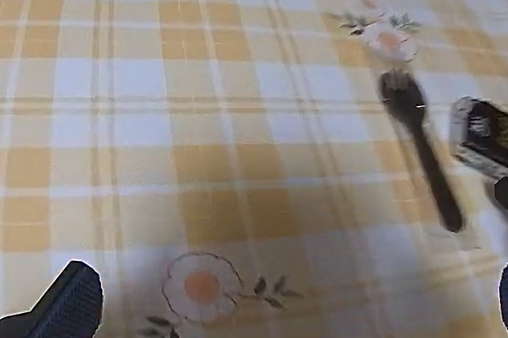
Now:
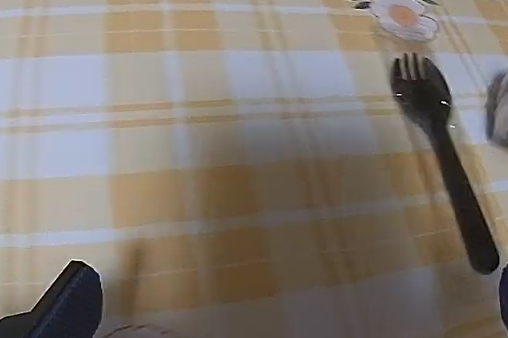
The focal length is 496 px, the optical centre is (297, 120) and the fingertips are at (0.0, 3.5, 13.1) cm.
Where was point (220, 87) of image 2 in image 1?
[252, 88]
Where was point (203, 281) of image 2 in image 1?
[246, 223]
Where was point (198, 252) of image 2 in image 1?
[242, 203]
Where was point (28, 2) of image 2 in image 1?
[96, 15]
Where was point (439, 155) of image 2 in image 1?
[417, 145]
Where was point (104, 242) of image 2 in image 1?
[169, 194]
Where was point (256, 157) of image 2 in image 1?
[280, 139]
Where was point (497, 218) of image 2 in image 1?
[462, 193]
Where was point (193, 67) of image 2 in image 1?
[230, 72]
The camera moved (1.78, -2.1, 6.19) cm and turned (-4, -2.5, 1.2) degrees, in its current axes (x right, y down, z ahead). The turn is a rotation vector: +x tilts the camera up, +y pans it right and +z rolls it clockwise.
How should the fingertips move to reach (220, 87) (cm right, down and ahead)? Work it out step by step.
Same point in image 1: (252, 88)
Lens distortion: small
Corrected for the turn = (252, 88) rotated by (4, 2.5, -1.2) degrees = (272, 54)
Disparity in x = 272 − 220 = 52 px
Pixels from centre = 272 − 297 = -25 px
Depth = (focal length × move right − pixels from centre × move ahead) ÷ disparity = (496 × 1.78 − (-25) × 6.19) ÷ 52 = (882.88 − (-154.75)) ÷ 52 = 1037.63 ÷ 52 = 20.0 cm
Right of the camera = (x − centre x) × depth ÷ focal length = (220 − 297) × 20.0 ÷ 496 = -3.1 cm
Down from the camera = (y − centre y) × depth ÷ focal length = (87 − 120) × 20.0 ÷ 496 = -1.3 cm
From the fingertips = (right, down, depth) − fingertips = (-3.1, -1.3, 20.0) − (0.0, 3.5, 13.1) = (-3.1, -4.8, 6.9) cm
Would the fingertips close on that exact spot? no
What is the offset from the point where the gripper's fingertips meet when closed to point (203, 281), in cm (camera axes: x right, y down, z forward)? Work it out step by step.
Same point in image 1: (246, 223)
Lens distortion: small
Corrected for the turn = (246, 223) rotated by (4, 2.5, -1.2) degrees = (270, 188)
Disparity in y = 188 − 281 = -93 px
Pixels from centre = 188 − 120 = 68 px
Depth = (focal length × move down − pixels from centre × move ahead) ÷ disparity = (496 × (-2.1) − 68 × 6.19) ÷ (-93) = (-1041.6 − 420.92) ÷ (-93) = -1462.52 ÷ (-93) = 15.7 cm
Right of the camera ≈ -3.1 cm
Down from the camera ≈ 5.4 cm
From the fingertips = (right, down, depth) − fingertips = (-3.1, 5.4, 15.7) − (0.0, 3.5, 13.1) = (-3.1, 1.9, 2.6) cm
Would the fingertips close on that exact spot? no
